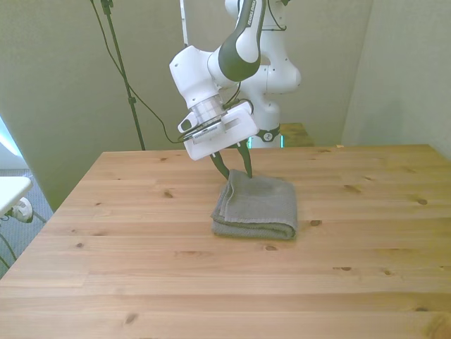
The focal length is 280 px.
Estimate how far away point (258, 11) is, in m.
0.666
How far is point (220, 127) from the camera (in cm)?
68.8
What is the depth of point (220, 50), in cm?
62.1
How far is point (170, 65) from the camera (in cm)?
65.5
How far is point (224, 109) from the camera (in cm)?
67.9
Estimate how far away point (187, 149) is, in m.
0.731
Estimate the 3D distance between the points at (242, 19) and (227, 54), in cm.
10.2
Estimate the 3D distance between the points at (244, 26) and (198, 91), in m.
0.177
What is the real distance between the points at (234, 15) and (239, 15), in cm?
12.3
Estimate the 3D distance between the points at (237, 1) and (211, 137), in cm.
34.2
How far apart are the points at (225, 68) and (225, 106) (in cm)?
9.1
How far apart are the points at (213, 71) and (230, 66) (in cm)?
6.7
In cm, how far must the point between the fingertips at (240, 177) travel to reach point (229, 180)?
3.1
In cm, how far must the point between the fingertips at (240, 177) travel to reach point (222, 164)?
6.0
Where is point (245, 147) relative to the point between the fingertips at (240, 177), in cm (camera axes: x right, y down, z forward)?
1.1, -7.6, -3.3
